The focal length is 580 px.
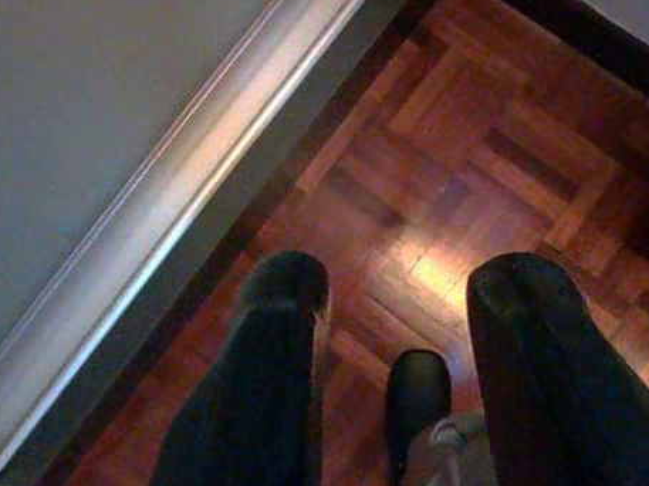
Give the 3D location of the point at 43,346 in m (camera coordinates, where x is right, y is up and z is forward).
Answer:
(-0.268, -0.099, 0.566)

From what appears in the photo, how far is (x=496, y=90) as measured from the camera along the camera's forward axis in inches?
26.69

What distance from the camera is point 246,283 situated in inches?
3.93

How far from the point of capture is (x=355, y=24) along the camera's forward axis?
1.946ft

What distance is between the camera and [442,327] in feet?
2.154

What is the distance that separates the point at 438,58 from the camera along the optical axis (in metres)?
0.687

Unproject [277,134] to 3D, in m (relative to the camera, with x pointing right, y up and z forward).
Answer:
(-0.048, 0.112, 0.605)

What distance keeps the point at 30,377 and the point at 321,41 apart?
43.0 cm

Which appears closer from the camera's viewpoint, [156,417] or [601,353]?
[601,353]

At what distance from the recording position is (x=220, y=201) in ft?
1.964

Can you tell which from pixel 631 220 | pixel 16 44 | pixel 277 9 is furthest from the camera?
pixel 631 220

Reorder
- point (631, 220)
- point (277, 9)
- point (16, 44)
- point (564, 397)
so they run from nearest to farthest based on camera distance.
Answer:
point (564, 397) < point (16, 44) < point (277, 9) < point (631, 220)

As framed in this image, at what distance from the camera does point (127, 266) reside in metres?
0.579

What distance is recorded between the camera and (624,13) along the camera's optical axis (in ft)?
1.868

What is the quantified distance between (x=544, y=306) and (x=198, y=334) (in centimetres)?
62.6

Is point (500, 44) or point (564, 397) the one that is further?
point (500, 44)

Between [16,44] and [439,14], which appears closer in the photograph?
[16,44]

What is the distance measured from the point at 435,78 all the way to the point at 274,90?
0.220 meters

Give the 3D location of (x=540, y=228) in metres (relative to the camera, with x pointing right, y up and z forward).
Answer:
(0.250, 0.017, 0.656)

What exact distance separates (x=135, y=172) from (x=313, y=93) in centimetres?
19.3

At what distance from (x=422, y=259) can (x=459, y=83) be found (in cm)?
21.5

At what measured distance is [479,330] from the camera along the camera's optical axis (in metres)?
0.100

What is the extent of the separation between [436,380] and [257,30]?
402 millimetres
